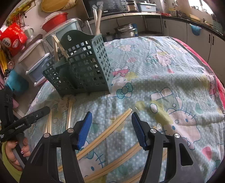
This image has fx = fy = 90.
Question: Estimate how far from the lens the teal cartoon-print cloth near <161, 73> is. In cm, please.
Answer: 18.6cm

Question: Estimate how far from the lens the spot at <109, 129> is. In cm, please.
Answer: 14.0cm

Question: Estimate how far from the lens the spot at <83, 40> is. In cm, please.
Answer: 18.1cm

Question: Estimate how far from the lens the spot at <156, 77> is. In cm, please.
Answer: 17.4cm

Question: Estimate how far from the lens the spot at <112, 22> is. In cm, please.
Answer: 93.2cm

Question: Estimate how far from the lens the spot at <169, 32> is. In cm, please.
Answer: 87.4cm

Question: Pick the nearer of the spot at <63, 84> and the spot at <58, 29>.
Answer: the spot at <63, 84>

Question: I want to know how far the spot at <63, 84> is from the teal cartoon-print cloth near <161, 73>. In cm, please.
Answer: 25.9cm

